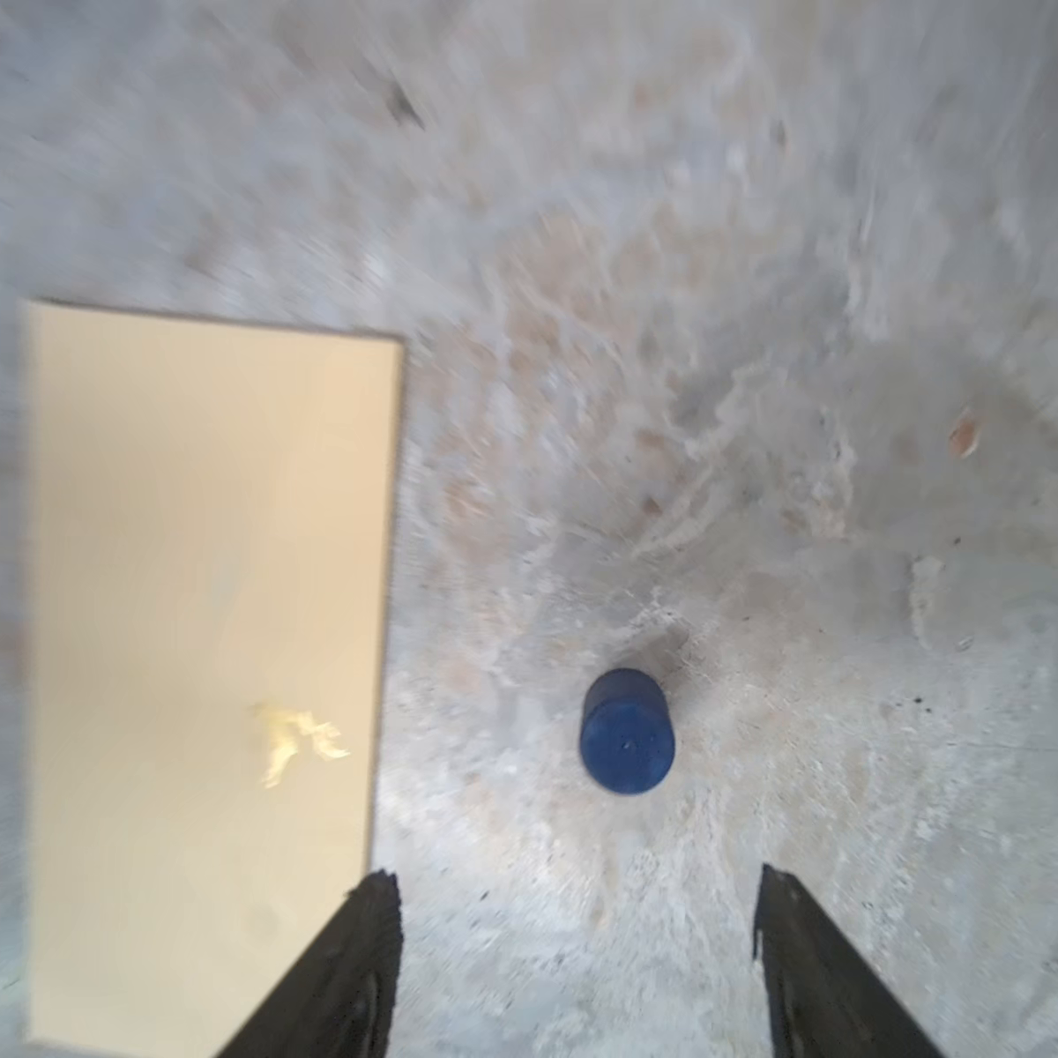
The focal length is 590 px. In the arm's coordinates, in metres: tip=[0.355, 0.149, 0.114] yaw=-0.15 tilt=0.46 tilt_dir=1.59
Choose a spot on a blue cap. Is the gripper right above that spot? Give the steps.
Blue cap: pixel (628, 731)
Where the gripper would land: (589, 778)
Offset right in the image ≈ 0.010 m
Offset up in the image ≈ 0.012 m
Image right, in the arm's axes = (cos(yaw), sin(yaw)) = (cos(-0.15), sin(-0.15)) = (0.989, -0.149)
Image up, in the arm's axes = (-sin(yaw), cos(yaw)) = (0.149, 0.989)
Move = offset right × image right + offset up × image up = 0.010 × (0.989, -0.149) + 0.012 × (0.149, 0.989) = (0.012, 0.010) m
Goal = tip + move = (0.355, 0.149) + (0.012, 0.010) = (0.367, 0.159) m
Distance to move = √(0.012² + 0.010²) = 0.016 m
Lined up (within 0.02 m)? 0.016 < 0.02, so yes
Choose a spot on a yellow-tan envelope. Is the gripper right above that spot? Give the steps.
Yellow-tan envelope: pixel (200, 547)
Where the gripper would land: (589, 778)
Offset right in the image ≈ -0.116 m
Offset up in the image ≈ 0.057 m
Image right, in the arm's axes = (cos(yaw), sin(yaw)) = (cos(-0.15), sin(-0.15)) = (0.989, -0.149)
Image up, in the arm's axes = (-sin(yaw), cos(yaw)) = (0.149, 0.989)
Move = offset right × image right + offset up × image up = -0.116 × (0.989, -0.149) + 0.057 × (0.149, 0.989) = (-0.106, 0.074) m
Goal = tip + move = (0.355, 0.149) + (-0.106, 0.074) = (0.249, 0.223) m
Distance to move = √((-0.106)² + 0.074²) = 0.129 m
Lined up (within 0.02 m)? 0.129 ≥ 0.02, so no
